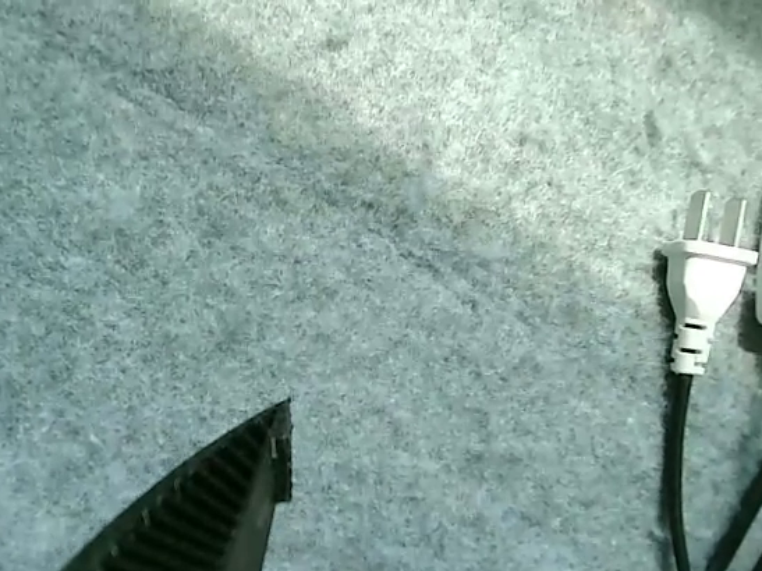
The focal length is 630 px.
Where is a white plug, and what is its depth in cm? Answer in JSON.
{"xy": [705, 270], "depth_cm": 18.6}
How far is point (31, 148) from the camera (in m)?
0.165
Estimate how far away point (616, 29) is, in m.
0.188
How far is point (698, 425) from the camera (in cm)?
18.8
